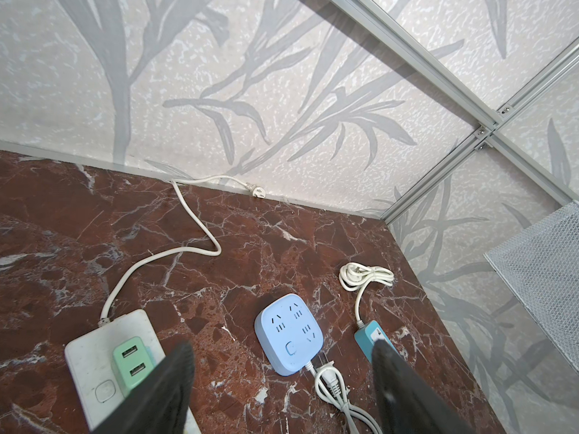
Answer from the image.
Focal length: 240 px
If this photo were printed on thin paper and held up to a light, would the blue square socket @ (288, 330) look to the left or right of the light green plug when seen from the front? right
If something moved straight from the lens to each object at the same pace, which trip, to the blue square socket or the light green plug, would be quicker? the light green plug
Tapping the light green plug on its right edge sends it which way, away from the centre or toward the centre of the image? away from the centre
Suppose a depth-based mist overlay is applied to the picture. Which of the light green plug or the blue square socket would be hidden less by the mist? the light green plug
